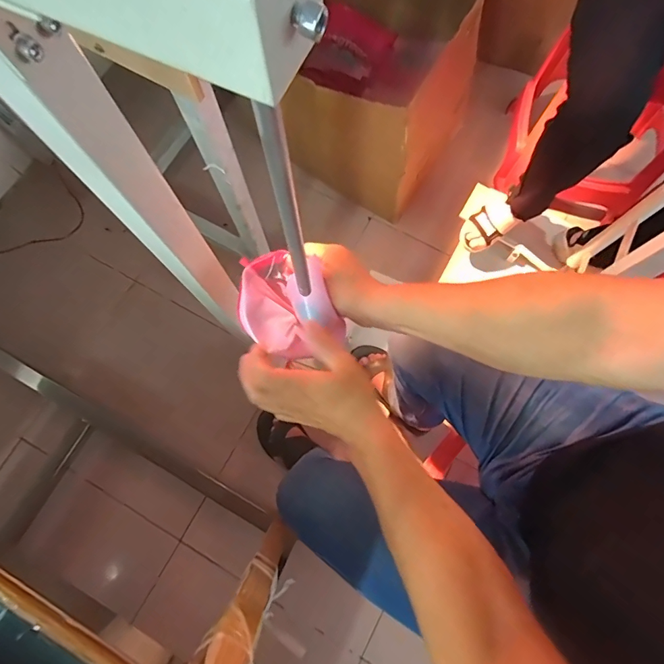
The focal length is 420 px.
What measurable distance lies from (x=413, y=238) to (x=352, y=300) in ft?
2.77

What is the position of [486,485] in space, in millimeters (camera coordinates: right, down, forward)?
(197, 196, 533)

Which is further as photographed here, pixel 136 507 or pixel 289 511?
pixel 136 507

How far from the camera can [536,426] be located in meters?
0.51

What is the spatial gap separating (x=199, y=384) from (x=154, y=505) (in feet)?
1.11

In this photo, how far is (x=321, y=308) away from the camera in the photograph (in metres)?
0.45

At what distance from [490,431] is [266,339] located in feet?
1.03

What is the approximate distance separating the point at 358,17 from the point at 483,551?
4.500 ft

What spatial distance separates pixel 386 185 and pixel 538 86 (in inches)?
22.51

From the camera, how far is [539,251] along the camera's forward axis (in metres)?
1.15

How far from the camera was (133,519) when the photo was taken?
1.05 meters

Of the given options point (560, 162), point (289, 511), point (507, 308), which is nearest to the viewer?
point (507, 308)

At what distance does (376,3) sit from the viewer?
114.5 centimetres

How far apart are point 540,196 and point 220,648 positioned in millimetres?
967

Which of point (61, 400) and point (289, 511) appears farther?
point (61, 400)

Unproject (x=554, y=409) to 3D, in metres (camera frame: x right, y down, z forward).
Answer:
(0.263, 0.092, 0.494)

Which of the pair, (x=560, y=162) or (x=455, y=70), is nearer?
(x=560, y=162)

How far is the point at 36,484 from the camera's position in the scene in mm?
1060

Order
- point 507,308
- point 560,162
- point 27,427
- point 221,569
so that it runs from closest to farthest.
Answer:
point 507,308
point 560,162
point 221,569
point 27,427

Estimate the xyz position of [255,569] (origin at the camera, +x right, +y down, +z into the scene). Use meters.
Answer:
(-0.096, 0.298, 0.525)

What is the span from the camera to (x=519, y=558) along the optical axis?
0.44m

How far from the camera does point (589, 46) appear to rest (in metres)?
0.72

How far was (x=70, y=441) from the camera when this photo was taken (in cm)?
123.9
